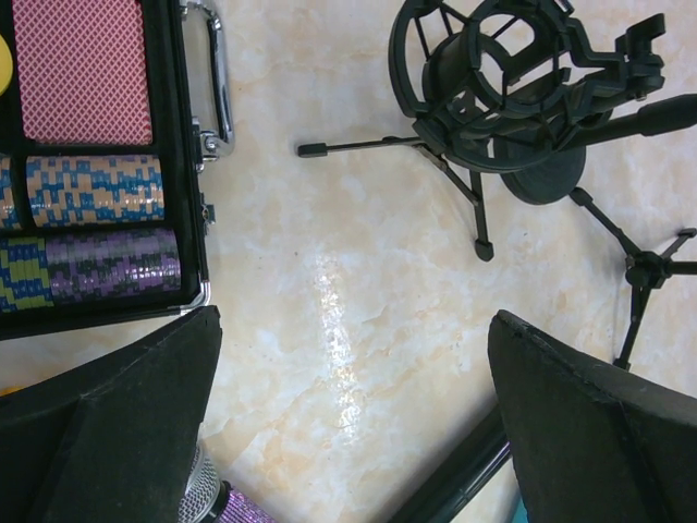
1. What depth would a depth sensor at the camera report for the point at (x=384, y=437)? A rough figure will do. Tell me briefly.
Depth: 39 centimetres.
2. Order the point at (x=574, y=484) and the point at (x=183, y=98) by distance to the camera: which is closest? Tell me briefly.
It's the point at (x=574, y=484).
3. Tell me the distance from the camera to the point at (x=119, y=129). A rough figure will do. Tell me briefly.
About 28 centimetres from the camera.
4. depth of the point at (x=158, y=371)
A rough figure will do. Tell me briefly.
Approximately 10 centimetres.
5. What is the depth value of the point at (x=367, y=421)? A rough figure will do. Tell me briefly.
The camera is 38 centimetres from the point at (x=367, y=421).
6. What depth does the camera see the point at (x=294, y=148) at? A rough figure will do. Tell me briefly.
Close to 35 centimetres.
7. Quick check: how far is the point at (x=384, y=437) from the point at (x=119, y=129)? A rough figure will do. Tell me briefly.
Straight line: 30 centimetres.
